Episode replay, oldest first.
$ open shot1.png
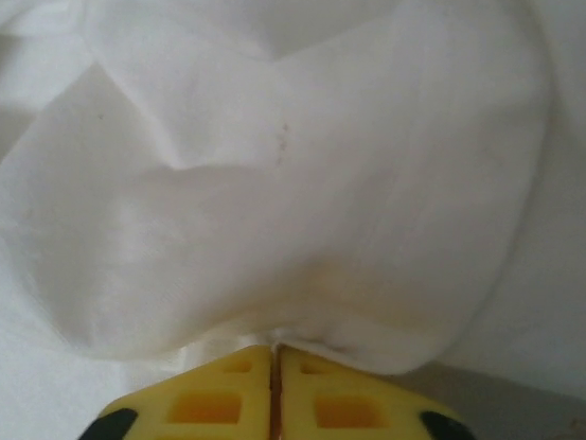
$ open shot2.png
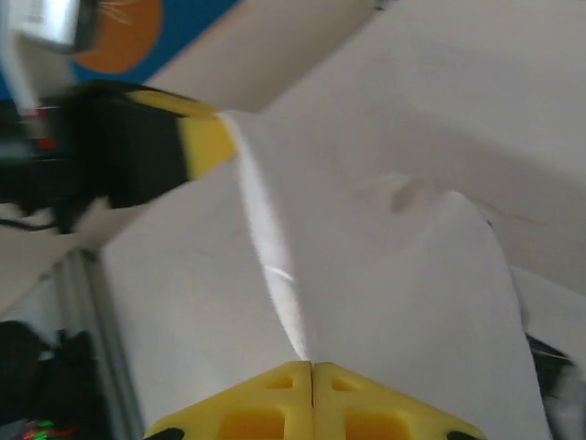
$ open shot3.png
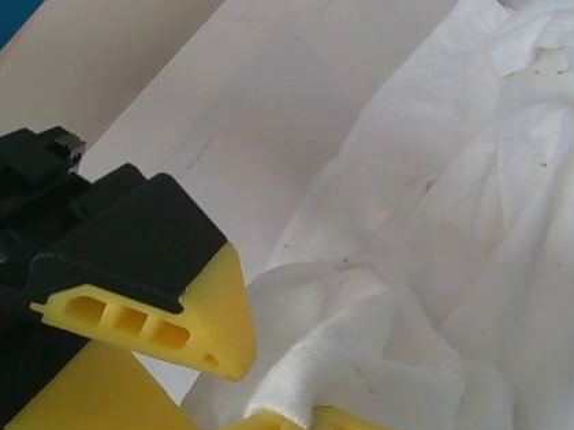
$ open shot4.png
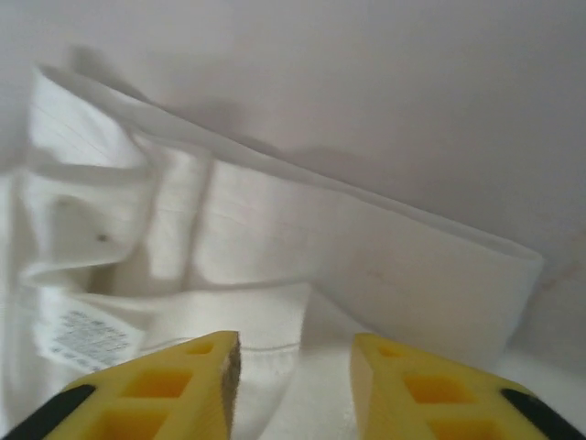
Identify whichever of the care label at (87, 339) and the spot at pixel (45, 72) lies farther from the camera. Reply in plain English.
Of the care label at (87, 339) and the spot at pixel (45, 72), the camera is farther from the spot at pixel (45, 72).

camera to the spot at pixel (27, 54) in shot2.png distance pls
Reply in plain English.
The scene depth at the spot at pixel (27, 54) in shot2.png is 0.208 m.

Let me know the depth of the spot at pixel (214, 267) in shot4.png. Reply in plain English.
The estimated depth of the spot at pixel (214, 267) in shot4.png from the camera is 0.128 m.

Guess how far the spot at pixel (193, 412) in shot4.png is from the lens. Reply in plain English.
Measured from the camera, the spot at pixel (193, 412) in shot4.png is 0.058 m away.

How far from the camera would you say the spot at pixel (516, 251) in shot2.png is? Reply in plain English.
From where the picture was taken, the spot at pixel (516, 251) in shot2.png is about 0.353 m away.

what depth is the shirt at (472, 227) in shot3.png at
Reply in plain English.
The camera sees the shirt at (472, 227) in shot3.png at a depth of 0.291 m.

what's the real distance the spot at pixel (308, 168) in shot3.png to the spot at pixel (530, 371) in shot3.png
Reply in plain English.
As the crow flies, the spot at pixel (308, 168) in shot3.png to the spot at pixel (530, 371) in shot3.png is 0.231 m.

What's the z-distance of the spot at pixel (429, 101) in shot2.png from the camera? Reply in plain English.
The spot at pixel (429, 101) in shot2.png appears at a camera distance of 0.518 m.

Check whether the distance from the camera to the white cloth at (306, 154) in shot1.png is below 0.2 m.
Yes

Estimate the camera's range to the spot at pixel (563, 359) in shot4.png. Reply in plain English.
Looking through the camera, the spot at pixel (563, 359) in shot4.png is about 0.094 m away.

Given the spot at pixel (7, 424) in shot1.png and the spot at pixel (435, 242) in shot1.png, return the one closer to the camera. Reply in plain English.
Between the spot at pixel (7, 424) in shot1.png and the spot at pixel (435, 242) in shot1.png, the lens is nearest to the spot at pixel (435, 242) in shot1.png.

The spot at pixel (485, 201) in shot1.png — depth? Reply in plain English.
The camera's distance to the spot at pixel (485, 201) in shot1.png comes out to 0.071 m.

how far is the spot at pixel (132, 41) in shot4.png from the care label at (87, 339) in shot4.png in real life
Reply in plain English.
The real-world distance between the care label at (87, 339) in shot4.png and the spot at pixel (132, 41) in shot4.png is approximately 0.115 m.

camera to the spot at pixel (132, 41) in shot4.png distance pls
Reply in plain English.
The camera is separated from the spot at pixel (132, 41) in shot4.png by 0.144 m.

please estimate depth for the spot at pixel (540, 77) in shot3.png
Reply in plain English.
The camera sees the spot at pixel (540, 77) in shot3.png at a depth of 0.323 m.

